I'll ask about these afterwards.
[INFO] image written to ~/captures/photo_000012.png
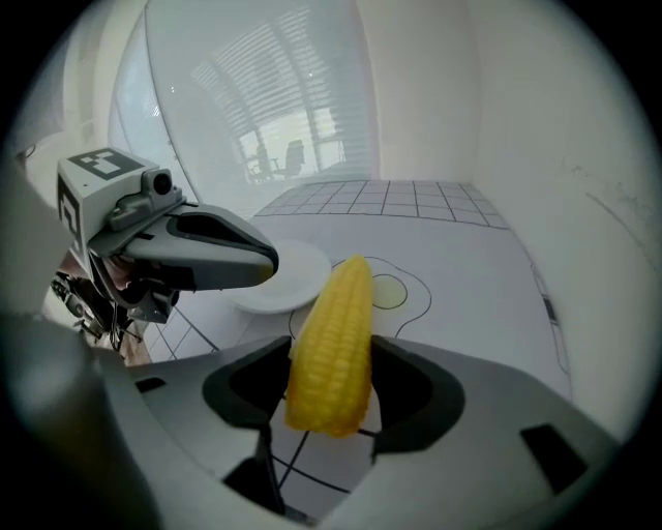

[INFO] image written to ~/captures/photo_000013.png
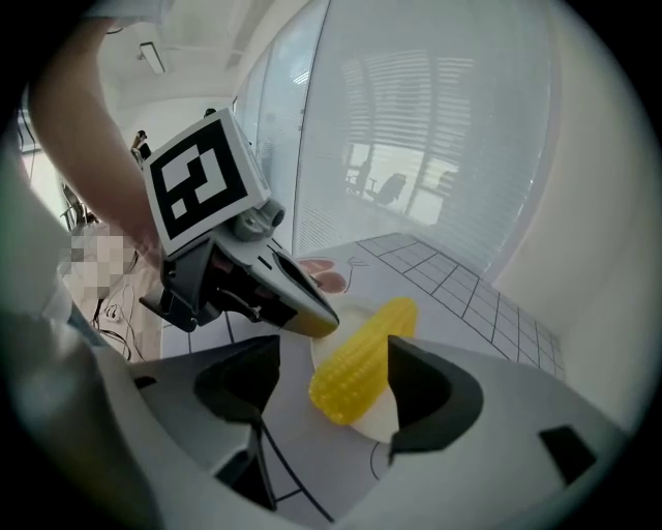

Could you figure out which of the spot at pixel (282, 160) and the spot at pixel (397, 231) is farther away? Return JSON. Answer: {"answer": "spot at pixel (282, 160)"}
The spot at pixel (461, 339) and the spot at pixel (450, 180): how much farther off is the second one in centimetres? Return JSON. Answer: {"answer_cm": 17.0}
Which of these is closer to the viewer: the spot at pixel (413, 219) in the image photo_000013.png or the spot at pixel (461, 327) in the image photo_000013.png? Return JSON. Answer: {"answer": "spot at pixel (461, 327) in the image photo_000013.png"}
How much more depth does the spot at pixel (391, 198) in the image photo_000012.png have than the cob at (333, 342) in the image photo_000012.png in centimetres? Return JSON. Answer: {"answer_cm": 24.6}
